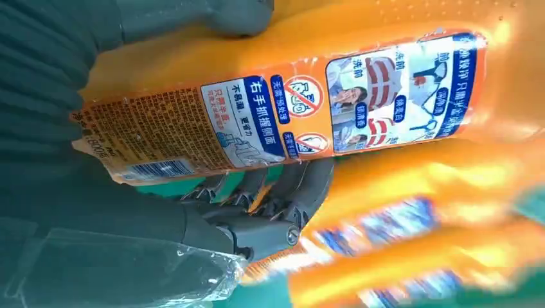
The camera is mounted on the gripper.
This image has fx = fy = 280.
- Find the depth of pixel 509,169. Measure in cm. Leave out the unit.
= 19
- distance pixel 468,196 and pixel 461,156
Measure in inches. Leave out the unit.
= 1
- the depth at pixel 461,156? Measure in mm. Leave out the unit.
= 194
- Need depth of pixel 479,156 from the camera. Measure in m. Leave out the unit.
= 0.19
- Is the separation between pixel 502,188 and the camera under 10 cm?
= no
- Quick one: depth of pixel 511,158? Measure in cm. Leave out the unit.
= 19
